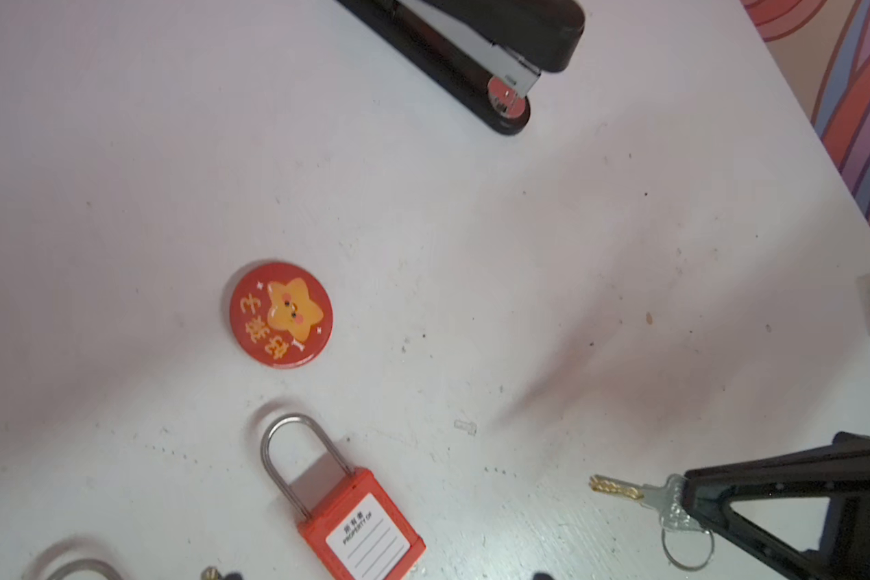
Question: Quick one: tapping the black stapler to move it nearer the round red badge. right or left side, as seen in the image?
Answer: Right.

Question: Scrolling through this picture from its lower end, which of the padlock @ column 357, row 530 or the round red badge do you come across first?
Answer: The padlock.

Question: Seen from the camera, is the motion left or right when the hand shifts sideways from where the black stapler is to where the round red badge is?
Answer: Left.

